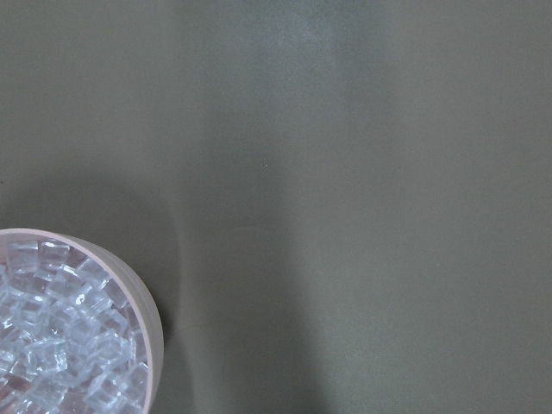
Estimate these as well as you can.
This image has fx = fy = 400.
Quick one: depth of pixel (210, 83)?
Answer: Roughly 37.3 cm
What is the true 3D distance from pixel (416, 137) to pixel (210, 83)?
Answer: Roughly 19.4 cm
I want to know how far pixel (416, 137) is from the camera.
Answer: Roughly 35.4 cm
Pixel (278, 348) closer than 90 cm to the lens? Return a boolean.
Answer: True
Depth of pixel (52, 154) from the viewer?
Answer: Roughly 39.0 cm
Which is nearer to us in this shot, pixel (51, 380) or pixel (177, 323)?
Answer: Pixel (51, 380)
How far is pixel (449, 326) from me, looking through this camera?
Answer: Roughly 35.3 cm
